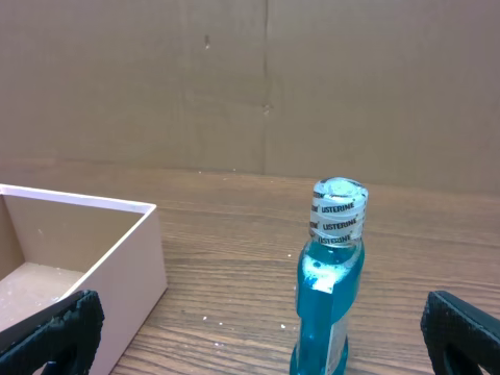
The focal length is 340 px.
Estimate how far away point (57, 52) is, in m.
0.61
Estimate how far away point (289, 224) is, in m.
0.48
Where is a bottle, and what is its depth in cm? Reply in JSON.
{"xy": [328, 286], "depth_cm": 18.6}
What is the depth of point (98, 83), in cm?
61.8
